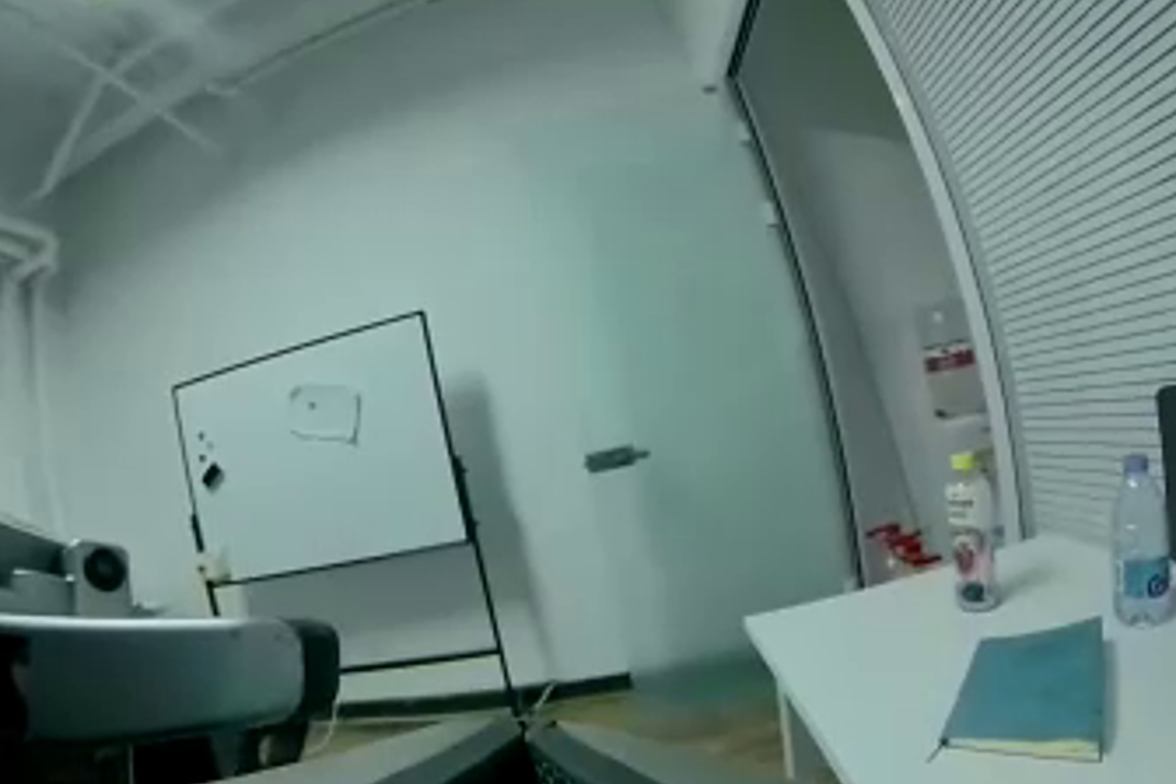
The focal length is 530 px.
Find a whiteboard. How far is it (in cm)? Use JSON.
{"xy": [323, 453], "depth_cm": 196.9}
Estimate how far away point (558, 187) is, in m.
1.882
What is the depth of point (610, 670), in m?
2.158
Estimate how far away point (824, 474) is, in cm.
175.6
